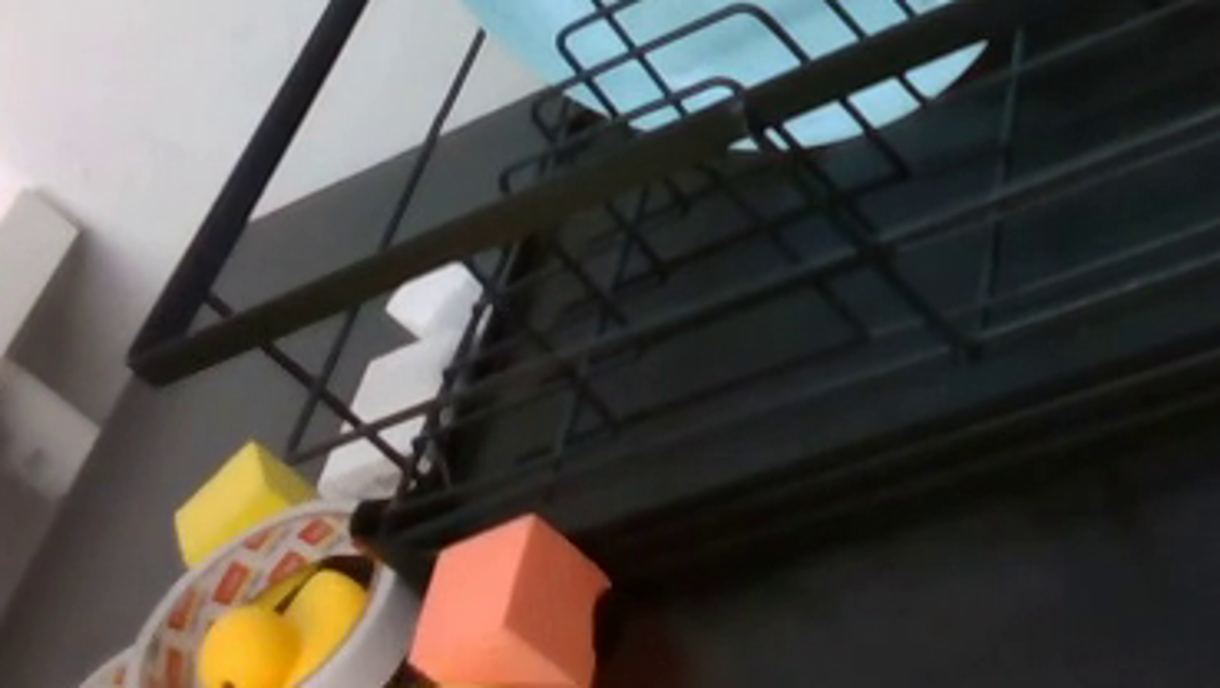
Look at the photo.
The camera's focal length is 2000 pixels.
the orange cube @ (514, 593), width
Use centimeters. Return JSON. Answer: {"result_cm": 4.6}
